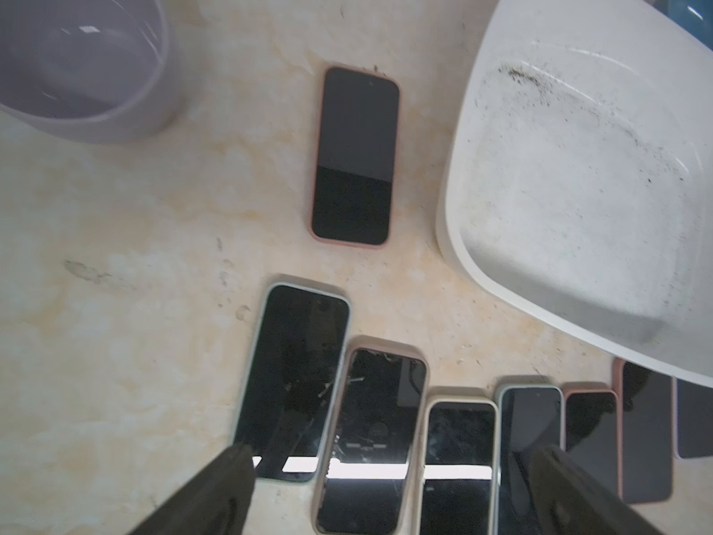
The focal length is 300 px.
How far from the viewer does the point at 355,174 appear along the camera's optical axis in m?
0.274

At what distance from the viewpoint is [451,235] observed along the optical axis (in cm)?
20.4

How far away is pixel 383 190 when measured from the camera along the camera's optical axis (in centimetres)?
27.6

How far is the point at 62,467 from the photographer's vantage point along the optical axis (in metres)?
0.222

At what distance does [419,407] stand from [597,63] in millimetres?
360

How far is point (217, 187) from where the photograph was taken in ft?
0.847

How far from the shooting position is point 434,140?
29.0 cm

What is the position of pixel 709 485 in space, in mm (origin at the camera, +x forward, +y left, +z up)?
(311, -422, -243)

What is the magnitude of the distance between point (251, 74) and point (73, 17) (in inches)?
4.83

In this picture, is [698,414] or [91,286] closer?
[91,286]

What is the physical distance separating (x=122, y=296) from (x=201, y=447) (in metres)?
0.122

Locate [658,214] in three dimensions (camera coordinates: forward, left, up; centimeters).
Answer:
(32.4, -35.3, 5.9)

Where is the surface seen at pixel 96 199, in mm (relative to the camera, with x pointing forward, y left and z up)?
(243, 190, 47)

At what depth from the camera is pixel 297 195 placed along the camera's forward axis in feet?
0.879

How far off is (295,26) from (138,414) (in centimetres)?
32.1

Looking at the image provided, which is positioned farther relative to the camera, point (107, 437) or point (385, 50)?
point (385, 50)

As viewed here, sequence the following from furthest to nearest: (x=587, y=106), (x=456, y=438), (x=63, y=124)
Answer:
(x=587, y=106)
(x=456, y=438)
(x=63, y=124)

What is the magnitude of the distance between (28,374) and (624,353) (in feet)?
1.432

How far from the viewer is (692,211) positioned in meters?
0.319

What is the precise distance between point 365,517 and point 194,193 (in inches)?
11.35

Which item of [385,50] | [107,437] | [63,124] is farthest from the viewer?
[385,50]

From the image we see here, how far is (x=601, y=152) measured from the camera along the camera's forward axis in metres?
0.317

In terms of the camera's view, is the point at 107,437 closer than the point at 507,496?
Yes
